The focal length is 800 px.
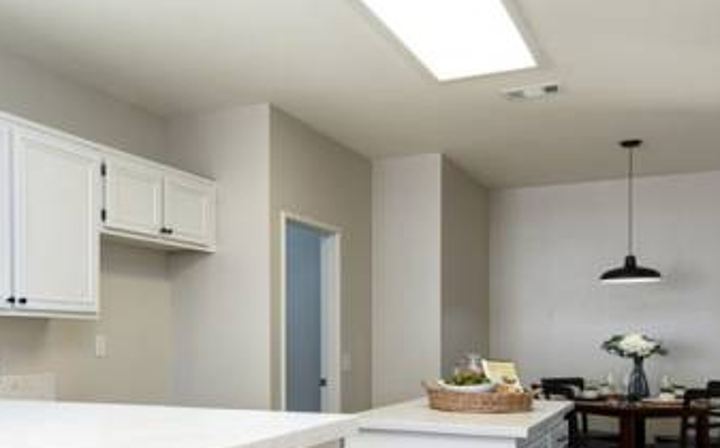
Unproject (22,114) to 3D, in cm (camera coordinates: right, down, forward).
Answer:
(-167, -54, 387)

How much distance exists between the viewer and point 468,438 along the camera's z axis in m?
3.07

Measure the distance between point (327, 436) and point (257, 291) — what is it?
351 cm

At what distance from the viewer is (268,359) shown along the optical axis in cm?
461

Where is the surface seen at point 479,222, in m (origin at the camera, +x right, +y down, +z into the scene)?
(1.06, 0.03, 7.73)

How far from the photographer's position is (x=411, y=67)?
4.38m

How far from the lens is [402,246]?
21.1 ft

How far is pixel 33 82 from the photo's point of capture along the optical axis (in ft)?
13.1

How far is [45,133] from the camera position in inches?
133

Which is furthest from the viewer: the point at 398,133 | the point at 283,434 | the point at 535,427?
the point at 398,133

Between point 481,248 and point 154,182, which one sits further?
point 481,248

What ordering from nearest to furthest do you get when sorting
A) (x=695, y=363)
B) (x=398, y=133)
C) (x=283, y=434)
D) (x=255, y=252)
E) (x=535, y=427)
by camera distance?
(x=283, y=434) → (x=535, y=427) → (x=255, y=252) → (x=398, y=133) → (x=695, y=363)

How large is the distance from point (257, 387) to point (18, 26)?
90.7 inches

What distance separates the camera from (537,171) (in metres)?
7.36

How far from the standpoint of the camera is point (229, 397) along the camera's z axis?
4.65 meters

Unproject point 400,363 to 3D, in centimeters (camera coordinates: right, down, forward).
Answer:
(30, 110, 626)

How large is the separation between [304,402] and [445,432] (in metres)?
2.45

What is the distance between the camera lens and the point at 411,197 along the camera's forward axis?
646 centimetres

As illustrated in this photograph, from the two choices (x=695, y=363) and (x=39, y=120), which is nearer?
(x=39, y=120)

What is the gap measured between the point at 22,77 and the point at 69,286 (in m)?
1.17

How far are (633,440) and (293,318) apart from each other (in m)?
2.69

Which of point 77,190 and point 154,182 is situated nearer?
point 77,190

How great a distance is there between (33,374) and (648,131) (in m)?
4.46
